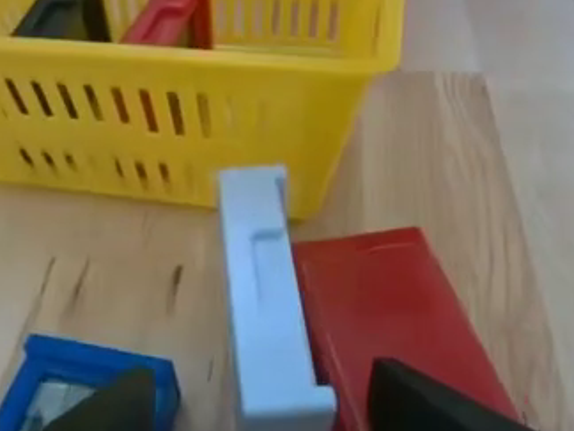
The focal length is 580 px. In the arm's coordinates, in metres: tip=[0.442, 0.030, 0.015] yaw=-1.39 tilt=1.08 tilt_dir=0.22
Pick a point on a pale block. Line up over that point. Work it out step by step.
Pale block: pixel (270, 320)
Spot straight below the gripper: (269, 382)
Error right in the picture ≈ 0.001 m
Error up in the picture ≈ 0.006 m
Picture right, in the arm's axes = (cos(yaw), sin(yaw)) = (cos(-1.39), sin(-1.39)) = (0.180, -0.984)
Picture up, in the arm's axes = (-sin(yaw), cos(yaw)) = (0.984, 0.180)
Move = error right × picture right + error up × picture up = 0.001 × (0.180, -0.984) + 0.006 × (0.984, 0.180) = (0.006, 0.000) m
New position = tip + move = (0.442, 0.030) + (0.006, 0.000) = (0.448, 0.030) m
Distance to move = √(0.006² + 0.000²) = 0.006 m
Lined up before moving (within 0.02 m)? 0.006 < 0.02, so yes
